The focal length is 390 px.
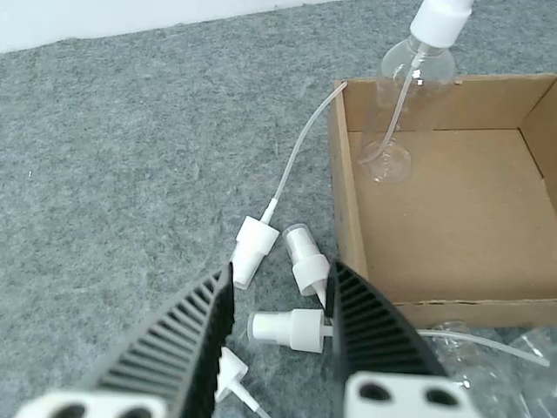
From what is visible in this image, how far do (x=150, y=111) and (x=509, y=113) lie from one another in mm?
311

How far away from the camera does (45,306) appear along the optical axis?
27.1cm

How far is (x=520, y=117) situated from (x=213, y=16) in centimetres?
33.4

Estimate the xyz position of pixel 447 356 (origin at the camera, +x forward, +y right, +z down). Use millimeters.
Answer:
(220, 94, 81)

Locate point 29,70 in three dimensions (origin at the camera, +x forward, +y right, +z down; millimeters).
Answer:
(407, -258, -147)

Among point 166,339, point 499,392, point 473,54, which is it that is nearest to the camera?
point 166,339

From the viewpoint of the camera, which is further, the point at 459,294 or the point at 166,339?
the point at 459,294

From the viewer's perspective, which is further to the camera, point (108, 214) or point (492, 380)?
point (108, 214)

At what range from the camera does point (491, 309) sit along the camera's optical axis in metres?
0.215

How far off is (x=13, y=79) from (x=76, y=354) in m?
0.308

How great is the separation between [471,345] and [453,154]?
16.4 cm

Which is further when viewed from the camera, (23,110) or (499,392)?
(23,110)

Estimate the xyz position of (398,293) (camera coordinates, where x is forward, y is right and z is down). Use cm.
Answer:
(27.4, 8.3, 5.7)

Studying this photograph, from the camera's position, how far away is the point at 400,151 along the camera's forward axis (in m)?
0.311

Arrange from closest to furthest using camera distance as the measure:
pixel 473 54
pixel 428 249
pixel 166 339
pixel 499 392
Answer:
pixel 166 339 < pixel 499 392 < pixel 428 249 < pixel 473 54

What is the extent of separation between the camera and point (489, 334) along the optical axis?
0.773 feet

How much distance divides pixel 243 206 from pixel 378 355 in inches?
9.30

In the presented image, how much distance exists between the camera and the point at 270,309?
258 mm

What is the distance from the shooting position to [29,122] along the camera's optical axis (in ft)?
1.219

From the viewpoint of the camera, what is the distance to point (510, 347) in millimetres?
229

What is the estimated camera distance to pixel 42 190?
33.0 centimetres

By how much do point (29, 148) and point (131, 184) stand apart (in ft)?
0.359

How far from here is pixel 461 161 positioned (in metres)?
0.321
